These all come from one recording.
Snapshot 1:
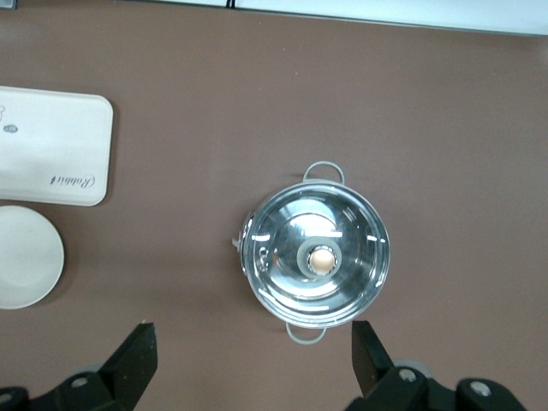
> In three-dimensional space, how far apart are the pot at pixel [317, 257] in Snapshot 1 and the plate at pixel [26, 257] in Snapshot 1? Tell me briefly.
579 mm or so.
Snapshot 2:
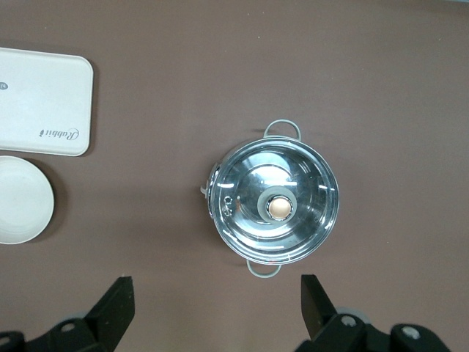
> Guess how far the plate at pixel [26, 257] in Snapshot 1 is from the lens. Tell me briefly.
Maybe 652 mm.
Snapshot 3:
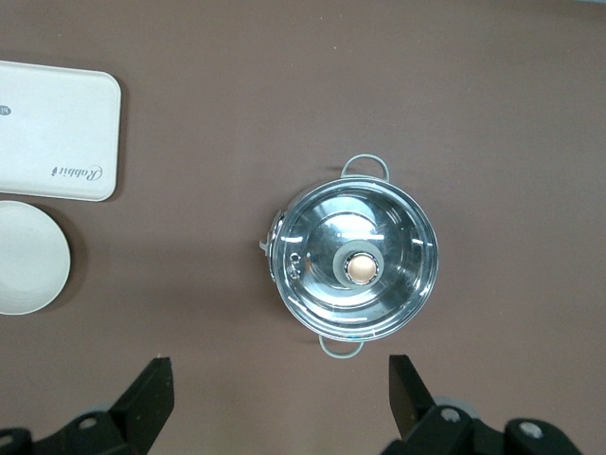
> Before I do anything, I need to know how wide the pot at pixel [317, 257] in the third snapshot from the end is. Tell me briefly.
Roughly 247 mm.
